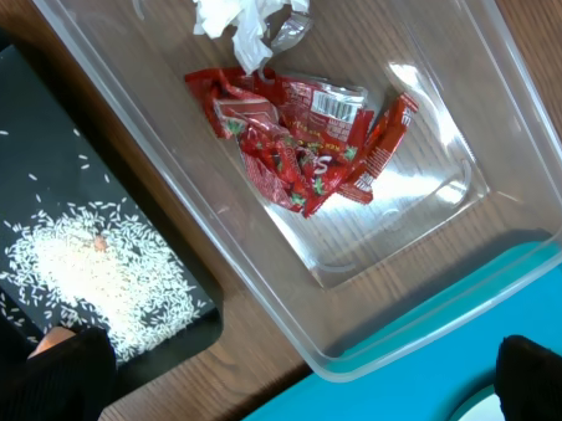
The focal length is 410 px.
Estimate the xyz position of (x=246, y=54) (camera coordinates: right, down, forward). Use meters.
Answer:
(-0.020, -0.095, 0.246)

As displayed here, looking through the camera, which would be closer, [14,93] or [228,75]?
[228,75]

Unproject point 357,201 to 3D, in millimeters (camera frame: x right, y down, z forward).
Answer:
(59, -7, 305)

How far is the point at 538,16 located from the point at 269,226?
0.252m

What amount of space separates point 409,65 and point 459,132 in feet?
0.209

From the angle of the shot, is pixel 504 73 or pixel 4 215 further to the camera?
pixel 4 215

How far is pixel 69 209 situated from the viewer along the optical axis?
1.062ft

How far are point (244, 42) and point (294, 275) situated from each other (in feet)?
0.601

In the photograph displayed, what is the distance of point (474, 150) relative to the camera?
0.990ft

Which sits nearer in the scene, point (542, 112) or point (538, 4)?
point (542, 112)

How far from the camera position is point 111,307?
34.4cm

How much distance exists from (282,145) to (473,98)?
0.481 feet

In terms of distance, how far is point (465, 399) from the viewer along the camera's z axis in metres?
0.356

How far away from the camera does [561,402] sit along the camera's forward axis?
0.070 m

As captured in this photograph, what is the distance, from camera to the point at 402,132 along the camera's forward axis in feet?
0.904

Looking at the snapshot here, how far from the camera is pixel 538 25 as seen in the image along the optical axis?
27.8 centimetres

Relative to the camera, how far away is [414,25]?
28.1 cm

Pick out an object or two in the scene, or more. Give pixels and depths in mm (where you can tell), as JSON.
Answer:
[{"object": "white napkin", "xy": [243, 8], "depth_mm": 236}, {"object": "clear tub", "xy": [517, 169]}, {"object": "orange cube", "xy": [97, 242], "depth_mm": 330}]
